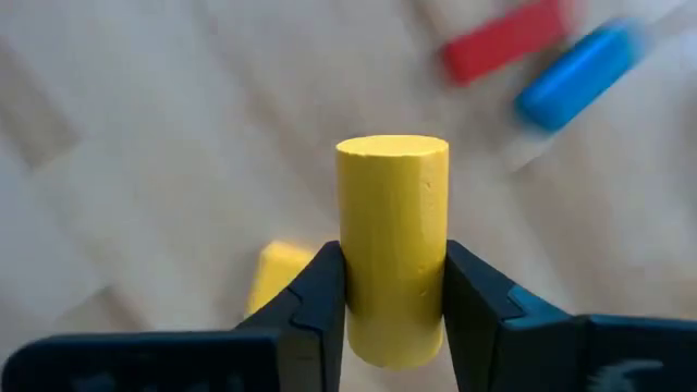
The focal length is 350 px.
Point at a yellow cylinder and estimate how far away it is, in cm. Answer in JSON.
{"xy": [390, 167], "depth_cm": 7.9}
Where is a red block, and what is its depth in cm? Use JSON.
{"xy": [530, 28], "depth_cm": 19.0}
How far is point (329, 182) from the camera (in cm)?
20.3
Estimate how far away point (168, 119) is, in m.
0.187
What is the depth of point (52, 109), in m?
0.179
